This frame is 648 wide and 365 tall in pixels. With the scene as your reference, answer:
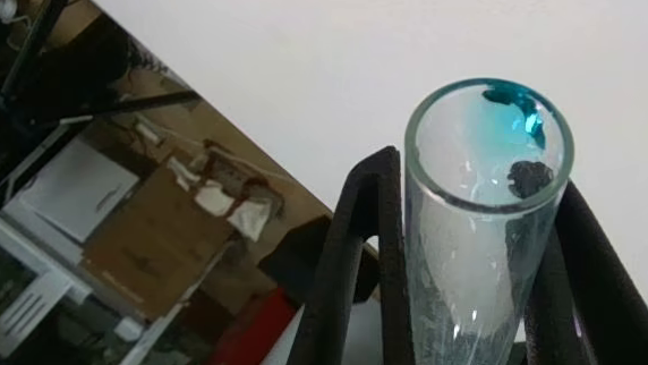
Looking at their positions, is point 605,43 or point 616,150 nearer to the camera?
point 605,43

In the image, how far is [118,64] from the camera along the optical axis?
204.6 centimetres

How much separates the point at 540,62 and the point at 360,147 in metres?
0.151

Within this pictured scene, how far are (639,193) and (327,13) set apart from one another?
0.563ft

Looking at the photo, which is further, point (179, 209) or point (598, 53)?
point (179, 209)

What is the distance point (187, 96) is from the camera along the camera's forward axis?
1551 mm

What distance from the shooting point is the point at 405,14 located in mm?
331

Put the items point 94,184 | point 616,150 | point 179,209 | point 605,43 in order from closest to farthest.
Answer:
point 605,43 < point 616,150 < point 179,209 < point 94,184

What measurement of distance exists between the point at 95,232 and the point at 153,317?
343mm

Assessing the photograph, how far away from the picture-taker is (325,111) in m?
0.429

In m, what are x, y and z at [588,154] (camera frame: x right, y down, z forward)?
(0.122, -0.013, 0.326)

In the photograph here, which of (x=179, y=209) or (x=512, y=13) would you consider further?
(x=179, y=209)

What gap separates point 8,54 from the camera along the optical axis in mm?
2778

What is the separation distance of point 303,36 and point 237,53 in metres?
0.064

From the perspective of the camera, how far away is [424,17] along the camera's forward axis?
1.063ft

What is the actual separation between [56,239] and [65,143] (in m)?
0.392

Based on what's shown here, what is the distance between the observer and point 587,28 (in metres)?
0.276

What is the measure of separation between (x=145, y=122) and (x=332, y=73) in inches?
94.75

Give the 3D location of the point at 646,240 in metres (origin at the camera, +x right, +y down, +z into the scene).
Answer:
(0.160, 0.029, 0.347)

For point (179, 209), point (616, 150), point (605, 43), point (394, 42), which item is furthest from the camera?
point (179, 209)

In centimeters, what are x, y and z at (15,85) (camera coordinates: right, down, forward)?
(-53.7, -17.0, 134.6)

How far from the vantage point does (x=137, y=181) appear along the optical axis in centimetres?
289.1

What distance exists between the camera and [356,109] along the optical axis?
0.408 m
